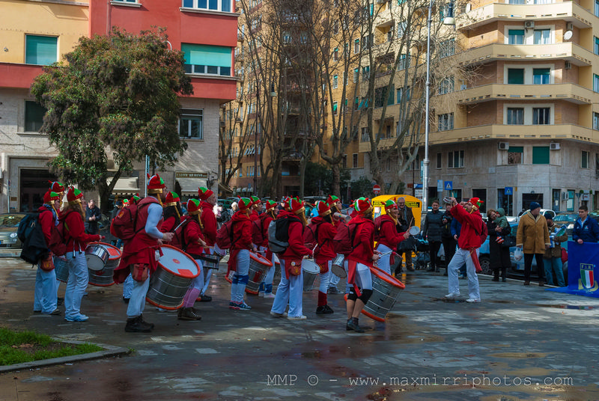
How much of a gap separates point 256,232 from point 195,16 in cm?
2655

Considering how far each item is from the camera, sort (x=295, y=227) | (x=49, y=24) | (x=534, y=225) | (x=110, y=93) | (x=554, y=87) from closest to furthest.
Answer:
(x=295, y=227) < (x=534, y=225) < (x=110, y=93) < (x=49, y=24) < (x=554, y=87)

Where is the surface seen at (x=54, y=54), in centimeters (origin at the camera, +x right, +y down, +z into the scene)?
(-1231, -731, 3500)

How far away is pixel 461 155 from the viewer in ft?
177

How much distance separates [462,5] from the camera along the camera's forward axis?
128 feet

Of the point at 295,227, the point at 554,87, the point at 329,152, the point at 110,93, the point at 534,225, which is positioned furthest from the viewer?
the point at 329,152

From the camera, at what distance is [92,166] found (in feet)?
96.8

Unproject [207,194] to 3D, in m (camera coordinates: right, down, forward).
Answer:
(-1.51, -0.09, 11.41)

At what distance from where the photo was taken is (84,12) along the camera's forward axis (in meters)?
35.7

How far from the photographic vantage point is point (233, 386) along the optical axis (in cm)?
638

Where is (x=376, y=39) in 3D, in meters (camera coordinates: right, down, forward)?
(6.22, -13.07, 56.47)

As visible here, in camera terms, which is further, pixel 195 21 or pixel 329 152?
pixel 329 152

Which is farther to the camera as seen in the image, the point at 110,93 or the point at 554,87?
the point at 554,87

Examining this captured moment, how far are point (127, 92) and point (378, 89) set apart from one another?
102 feet

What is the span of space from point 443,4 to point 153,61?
1711 cm

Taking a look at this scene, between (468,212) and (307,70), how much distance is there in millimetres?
28316

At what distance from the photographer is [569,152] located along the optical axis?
5112 cm

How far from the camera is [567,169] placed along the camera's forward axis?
50750 millimetres

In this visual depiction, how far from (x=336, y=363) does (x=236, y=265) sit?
4.28 m

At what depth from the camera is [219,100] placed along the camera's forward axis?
1506 inches

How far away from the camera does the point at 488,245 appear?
18.7 m

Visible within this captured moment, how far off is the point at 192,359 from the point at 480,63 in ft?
156
